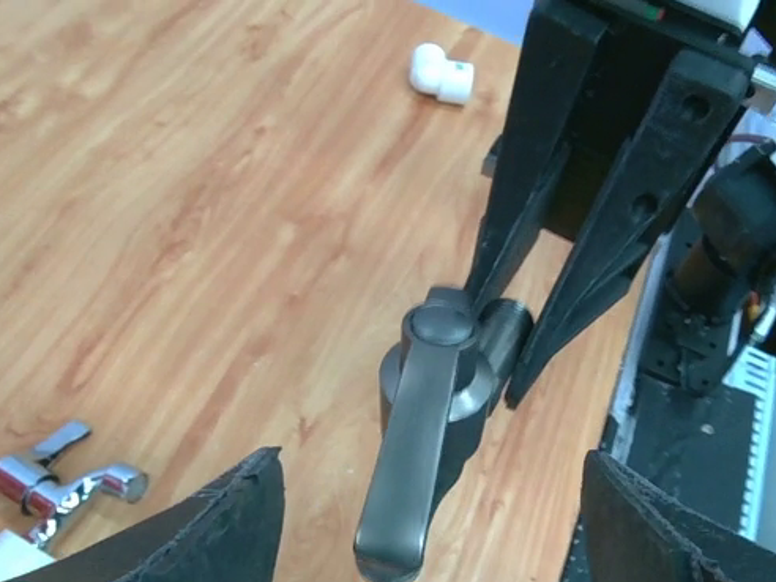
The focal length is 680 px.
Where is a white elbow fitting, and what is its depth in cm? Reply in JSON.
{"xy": [442, 78], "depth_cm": 64.3}
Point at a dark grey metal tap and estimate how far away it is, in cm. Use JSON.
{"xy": [447, 366], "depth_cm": 15.5}
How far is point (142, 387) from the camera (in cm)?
47.1
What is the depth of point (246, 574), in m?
0.12
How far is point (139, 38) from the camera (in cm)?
63.0
